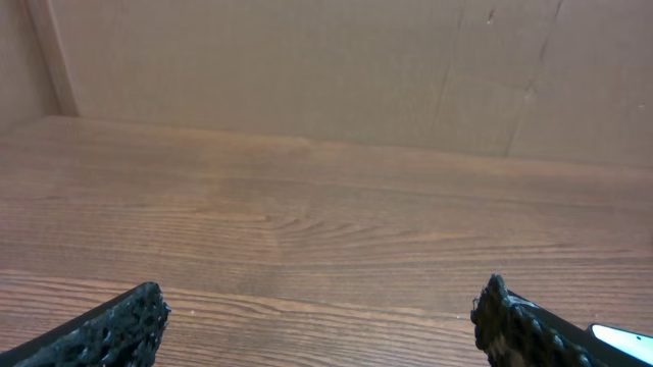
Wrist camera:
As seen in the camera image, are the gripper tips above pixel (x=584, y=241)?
no
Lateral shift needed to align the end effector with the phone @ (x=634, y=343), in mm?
258 millimeters right
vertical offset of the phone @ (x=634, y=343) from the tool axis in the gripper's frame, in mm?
169 millimeters down
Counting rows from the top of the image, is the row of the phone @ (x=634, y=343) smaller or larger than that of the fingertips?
larger
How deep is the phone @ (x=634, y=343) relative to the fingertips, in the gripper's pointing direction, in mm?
119 millimeters
